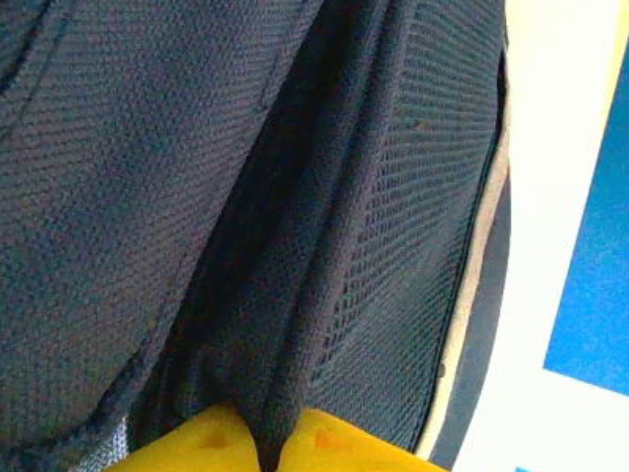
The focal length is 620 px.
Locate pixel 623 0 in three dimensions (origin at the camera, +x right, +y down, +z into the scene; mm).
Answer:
(292, -224, 600)

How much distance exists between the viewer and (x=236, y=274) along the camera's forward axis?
10.0 cm

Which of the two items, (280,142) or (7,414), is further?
(280,142)

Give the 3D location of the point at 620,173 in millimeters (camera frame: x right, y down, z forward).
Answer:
(301, -62, 632)

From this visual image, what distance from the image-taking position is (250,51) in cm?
10.0

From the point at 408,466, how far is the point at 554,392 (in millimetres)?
695

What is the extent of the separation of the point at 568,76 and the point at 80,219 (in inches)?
25.17

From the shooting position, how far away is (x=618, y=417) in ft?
2.24

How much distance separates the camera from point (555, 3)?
2.045ft

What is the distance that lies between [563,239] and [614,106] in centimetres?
14.2

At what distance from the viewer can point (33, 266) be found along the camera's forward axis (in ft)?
0.25

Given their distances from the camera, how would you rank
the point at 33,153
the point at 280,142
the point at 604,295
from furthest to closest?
the point at 604,295 → the point at 280,142 → the point at 33,153

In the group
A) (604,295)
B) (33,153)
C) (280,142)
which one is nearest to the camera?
(33,153)

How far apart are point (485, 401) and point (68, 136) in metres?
0.73

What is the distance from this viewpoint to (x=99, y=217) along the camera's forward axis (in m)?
0.08

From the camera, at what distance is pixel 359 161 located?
0.10 meters

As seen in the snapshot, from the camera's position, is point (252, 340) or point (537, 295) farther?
point (537, 295)

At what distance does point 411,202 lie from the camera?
4.65 inches

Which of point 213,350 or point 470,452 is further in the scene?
point 470,452

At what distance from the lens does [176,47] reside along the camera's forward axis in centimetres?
9.1

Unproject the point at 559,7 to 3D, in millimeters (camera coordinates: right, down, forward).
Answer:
(242, -227, 622)

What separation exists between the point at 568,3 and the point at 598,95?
9.5cm
